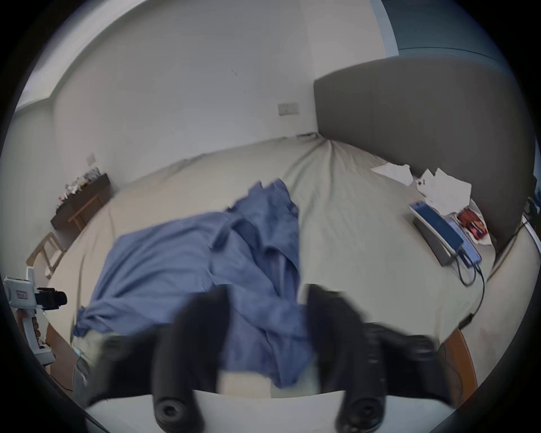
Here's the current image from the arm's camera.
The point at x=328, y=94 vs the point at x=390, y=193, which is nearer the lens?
the point at x=390, y=193

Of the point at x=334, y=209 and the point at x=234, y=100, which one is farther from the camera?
the point at x=234, y=100

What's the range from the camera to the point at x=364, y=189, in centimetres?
around 44.3 centimetres

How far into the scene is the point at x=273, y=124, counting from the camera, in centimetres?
around 123.3 centimetres

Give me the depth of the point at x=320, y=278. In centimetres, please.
around 24.8 centimetres

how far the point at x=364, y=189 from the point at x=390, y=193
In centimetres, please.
around 8.7 centimetres

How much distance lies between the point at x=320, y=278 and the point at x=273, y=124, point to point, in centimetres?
around 133.7 centimetres

